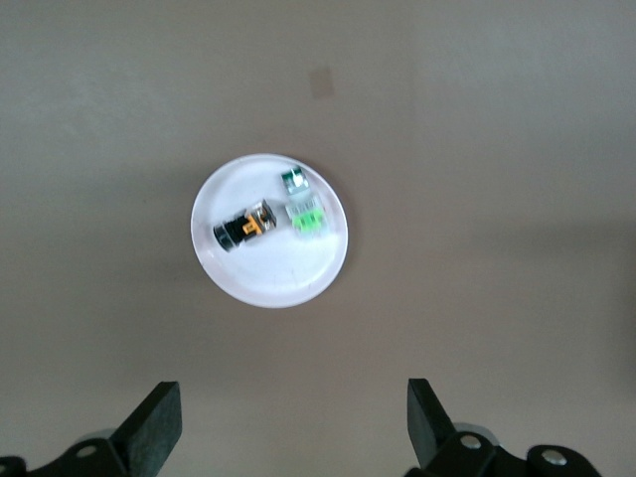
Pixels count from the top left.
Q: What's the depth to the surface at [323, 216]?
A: Approximately 17.3 inches.
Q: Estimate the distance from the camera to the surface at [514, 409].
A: It's roughly 20.3 inches from the lens.
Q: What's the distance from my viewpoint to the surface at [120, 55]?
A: Close to 16.4 inches.
